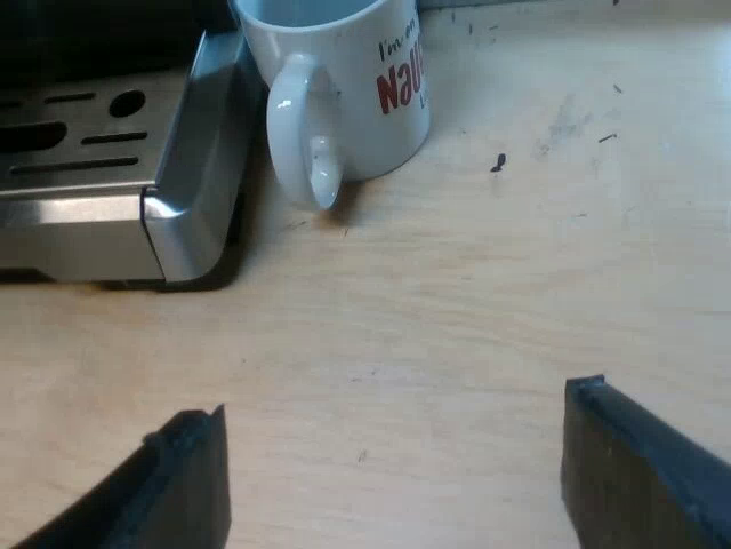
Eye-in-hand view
Input: how far away is the white mug located at (343, 79) from the camera in this shot
Output: About 310 mm
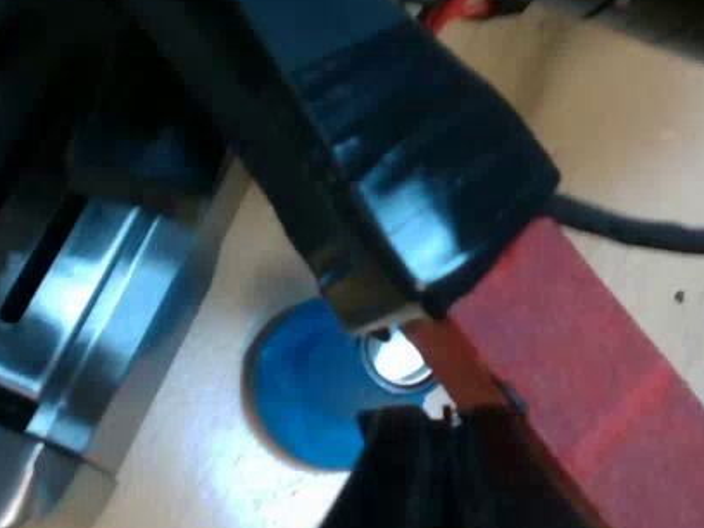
Input: how far away is the espresso machine located at (9, 240) from the camera in this shot
Output: About 239 mm
